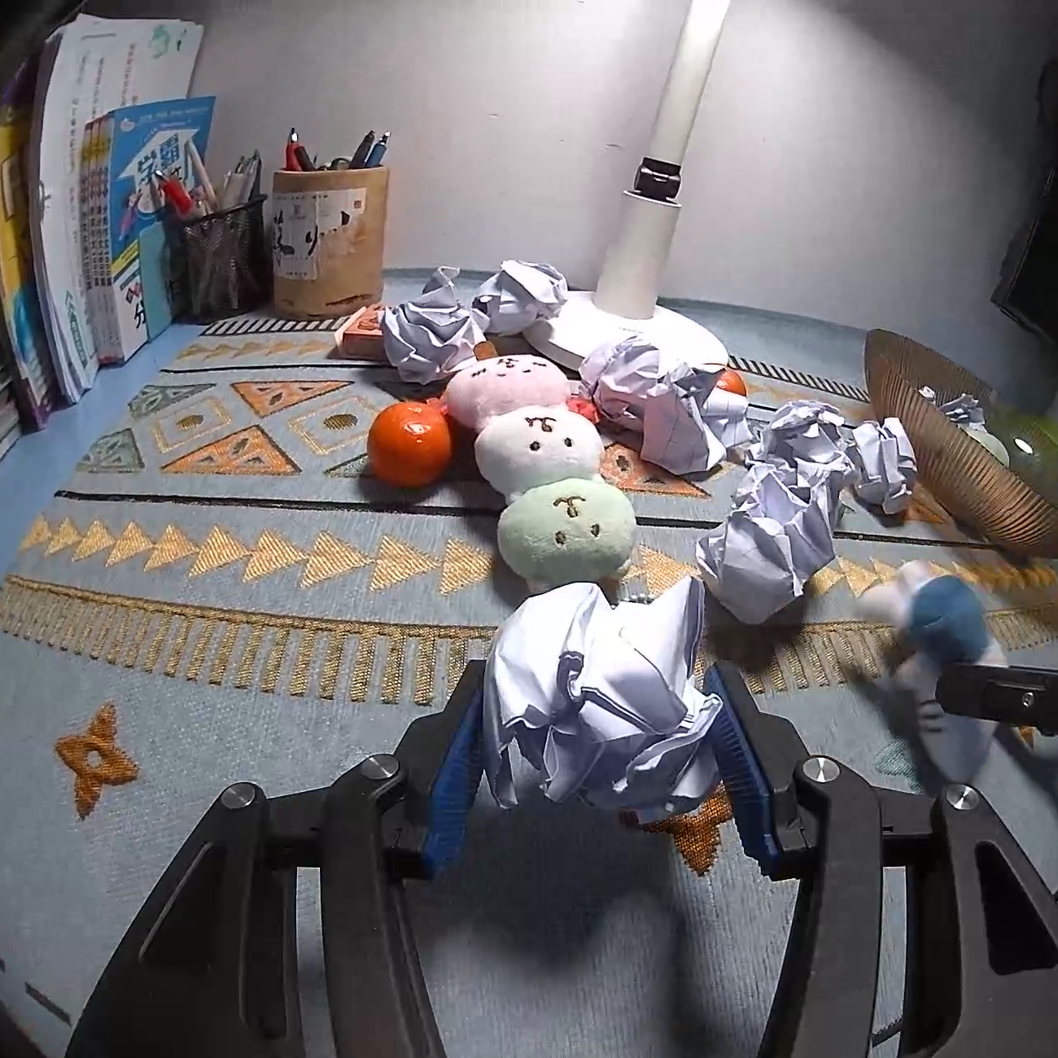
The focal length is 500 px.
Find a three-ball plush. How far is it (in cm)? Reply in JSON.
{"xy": [541, 459], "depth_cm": 17.9}
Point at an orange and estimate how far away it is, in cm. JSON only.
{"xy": [408, 443], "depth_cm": 18.8}
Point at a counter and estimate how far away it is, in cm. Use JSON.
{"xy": [195, 570], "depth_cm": 15.0}
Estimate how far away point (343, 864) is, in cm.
5.1
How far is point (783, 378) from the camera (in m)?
0.394
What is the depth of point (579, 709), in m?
0.088
